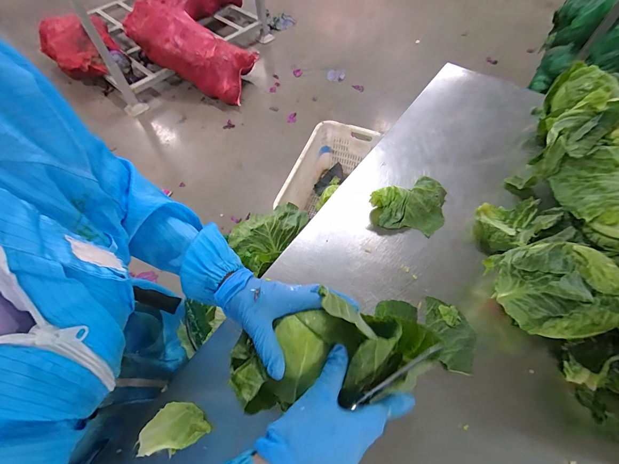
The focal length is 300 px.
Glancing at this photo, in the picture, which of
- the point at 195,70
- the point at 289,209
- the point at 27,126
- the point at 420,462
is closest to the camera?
the point at 27,126

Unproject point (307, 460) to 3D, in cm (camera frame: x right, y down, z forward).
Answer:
(-0.2, 20.0, 26.7)

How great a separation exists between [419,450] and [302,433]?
0.676ft

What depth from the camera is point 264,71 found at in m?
2.296

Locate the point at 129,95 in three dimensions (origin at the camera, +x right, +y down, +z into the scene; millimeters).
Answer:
(-1171, -890, 1980)

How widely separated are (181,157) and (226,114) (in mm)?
425

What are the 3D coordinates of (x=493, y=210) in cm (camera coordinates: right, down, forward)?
(34.1, -3.9, 56.5)

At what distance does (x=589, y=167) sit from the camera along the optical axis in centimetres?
51.3

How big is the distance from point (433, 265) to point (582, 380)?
242 mm

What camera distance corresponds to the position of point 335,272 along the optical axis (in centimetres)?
52.0

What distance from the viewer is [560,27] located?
172.4 cm

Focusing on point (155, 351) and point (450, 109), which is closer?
point (155, 351)

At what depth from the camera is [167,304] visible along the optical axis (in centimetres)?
55.8

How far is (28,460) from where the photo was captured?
0.183 meters

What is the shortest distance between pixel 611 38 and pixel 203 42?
206.5 centimetres

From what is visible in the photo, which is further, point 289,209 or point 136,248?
point 289,209

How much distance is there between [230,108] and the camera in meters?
2.036

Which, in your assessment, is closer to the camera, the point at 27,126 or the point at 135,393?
the point at 27,126

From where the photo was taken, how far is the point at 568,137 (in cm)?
51.7

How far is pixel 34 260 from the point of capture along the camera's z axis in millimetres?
153

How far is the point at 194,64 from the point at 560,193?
6.728ft

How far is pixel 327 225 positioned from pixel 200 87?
1.834m

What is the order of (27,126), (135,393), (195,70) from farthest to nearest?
(195,70), (135,393), (27,126)
